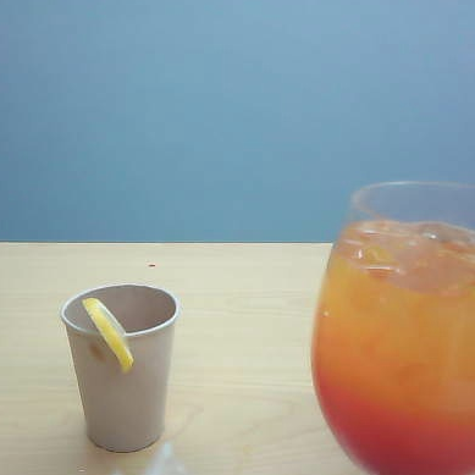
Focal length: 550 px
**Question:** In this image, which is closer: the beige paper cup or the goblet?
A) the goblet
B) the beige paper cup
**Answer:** A

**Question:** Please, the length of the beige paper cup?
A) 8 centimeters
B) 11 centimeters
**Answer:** B

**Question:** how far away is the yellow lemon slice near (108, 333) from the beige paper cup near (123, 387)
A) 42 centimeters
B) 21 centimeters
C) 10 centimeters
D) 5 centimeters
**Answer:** D

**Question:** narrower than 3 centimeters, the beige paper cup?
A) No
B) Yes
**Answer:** A

